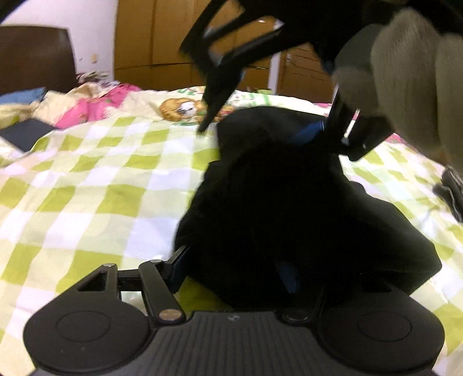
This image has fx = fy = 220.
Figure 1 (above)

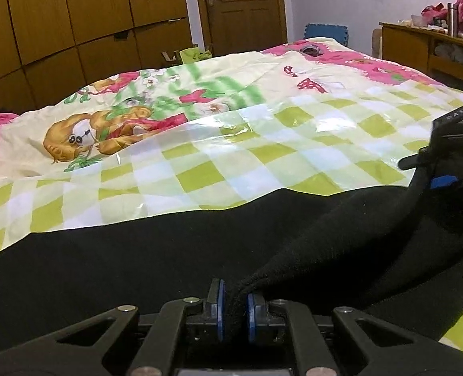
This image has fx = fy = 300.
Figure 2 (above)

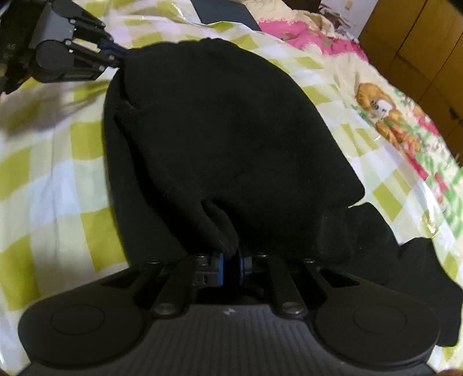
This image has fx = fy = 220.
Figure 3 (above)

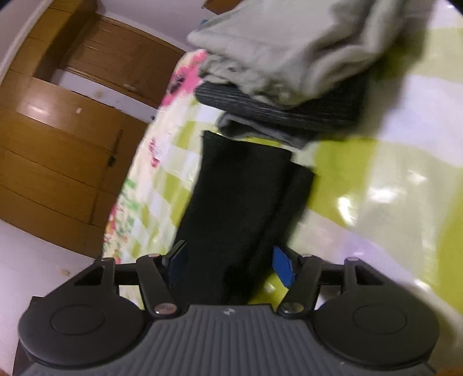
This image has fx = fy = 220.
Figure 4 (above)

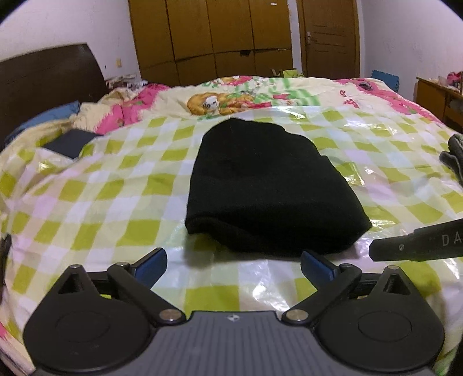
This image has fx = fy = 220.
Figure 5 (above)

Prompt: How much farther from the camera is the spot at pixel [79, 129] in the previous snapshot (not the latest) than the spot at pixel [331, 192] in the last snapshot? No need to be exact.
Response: 1498 mm

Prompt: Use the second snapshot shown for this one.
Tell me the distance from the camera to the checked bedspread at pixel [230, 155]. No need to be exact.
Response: 436 mm

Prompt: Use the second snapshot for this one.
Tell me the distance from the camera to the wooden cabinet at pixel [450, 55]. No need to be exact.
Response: 1087 mm

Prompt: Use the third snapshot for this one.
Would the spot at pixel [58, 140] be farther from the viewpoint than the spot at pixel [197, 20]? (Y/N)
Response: N

